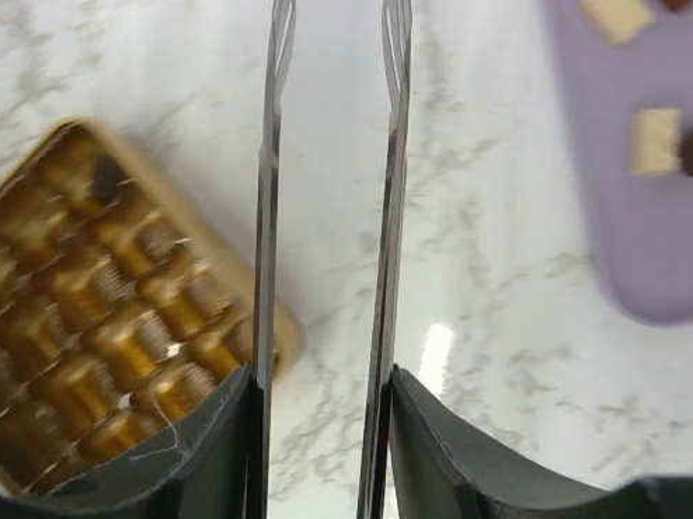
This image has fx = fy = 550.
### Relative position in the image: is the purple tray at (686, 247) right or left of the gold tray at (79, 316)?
right

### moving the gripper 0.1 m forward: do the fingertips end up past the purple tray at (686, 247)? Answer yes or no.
no

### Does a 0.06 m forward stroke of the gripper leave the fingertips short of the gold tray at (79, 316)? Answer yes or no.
yes

